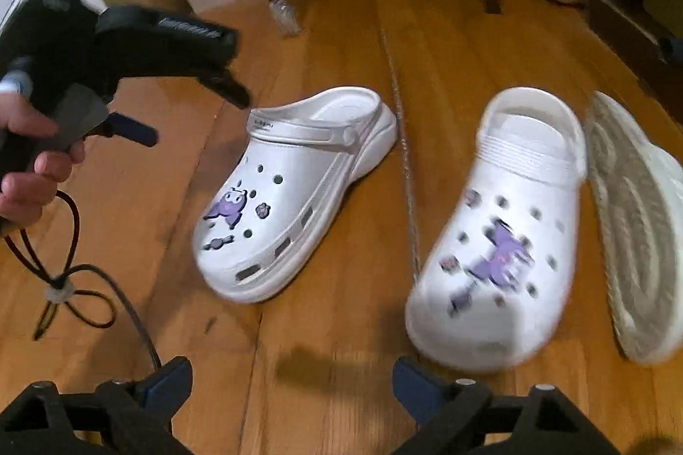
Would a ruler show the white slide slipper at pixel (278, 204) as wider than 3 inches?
Yep
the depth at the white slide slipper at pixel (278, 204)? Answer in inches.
About 11.7 inches
